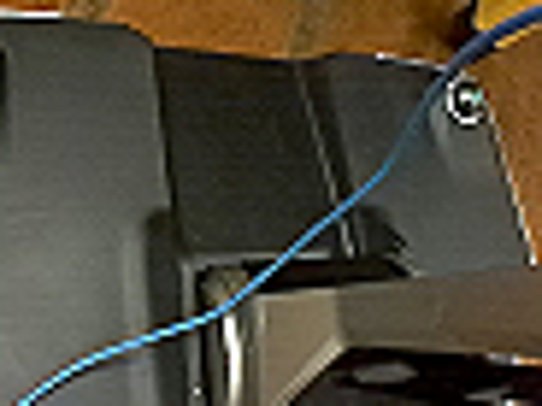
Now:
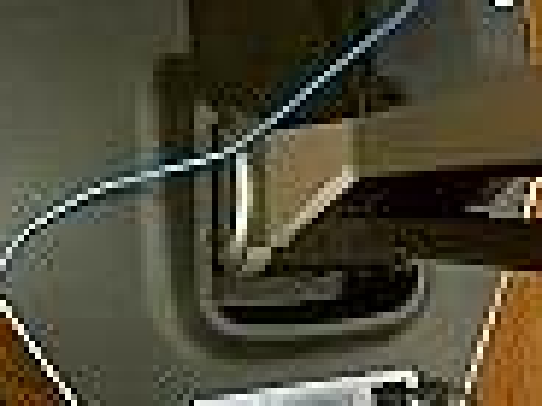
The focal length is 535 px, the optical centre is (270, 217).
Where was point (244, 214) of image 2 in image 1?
[237, 374]
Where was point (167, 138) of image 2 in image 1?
[155, 297]
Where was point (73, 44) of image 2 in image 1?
[55, 213]
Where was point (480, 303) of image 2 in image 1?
out of view
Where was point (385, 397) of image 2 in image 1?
out of view
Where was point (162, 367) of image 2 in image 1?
out of view
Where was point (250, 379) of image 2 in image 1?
out of view
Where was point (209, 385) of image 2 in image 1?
out of view
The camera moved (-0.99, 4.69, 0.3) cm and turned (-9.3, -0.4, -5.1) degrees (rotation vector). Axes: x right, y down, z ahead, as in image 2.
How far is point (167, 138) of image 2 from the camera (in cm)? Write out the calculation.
Same point in image 1: (155, 297)
Lens distortion: small
With the camera's turn undone = (155, 297) rotated by (9.3, 0.4, 5.1) degrees = (157, 199)
Disparity in y = 199 − 138 = 61 px
Pixels from centre = 199 − 217 = -18 px
Depth = (focal length × move down − pixels from centre × move ahead) / disparity = (535 × 4.69 − (-18) × 0.3) / 61 = (2509.15 − (-5.4)) / 61 = 2514.55 / 61 = 41.2 cm
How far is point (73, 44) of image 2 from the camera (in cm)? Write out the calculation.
Same point in image 1: (55, 213)
Lens distortion: small
With the camera's turn undone = (55, 213) rotated by (9.3, 0.4, 5.1) degrees = (61, 106)
Disparity in y = 106 − 44 = 62 px
Pixels from centre = 106 − 217 = -111 px
Depth = (focal length × move down − pixels from centre × move ahead) / disparity = (535 × 4.69 − (-111) × 0.3) / 62 = (2509.15 − (-33.3)) / 62 = 2542.45 / 62 = 41.0 cm
